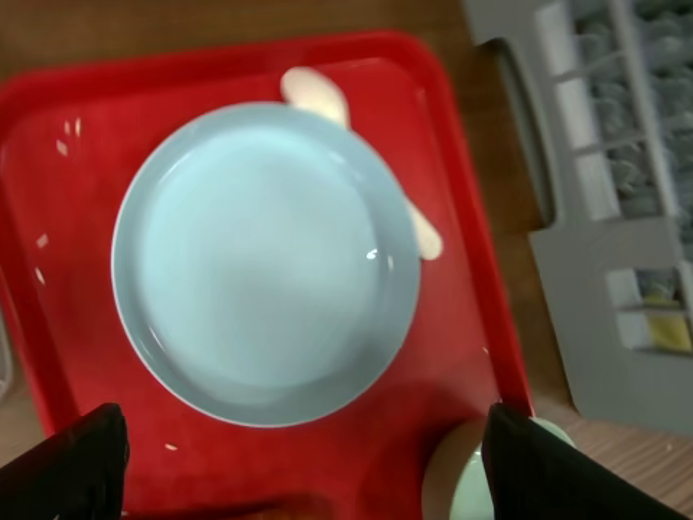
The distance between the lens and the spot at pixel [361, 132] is 31.6 cm.
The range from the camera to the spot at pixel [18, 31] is 22.9 cm.
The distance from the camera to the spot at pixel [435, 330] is 33.6 cm.
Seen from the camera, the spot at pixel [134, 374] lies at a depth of 24.5 cm.
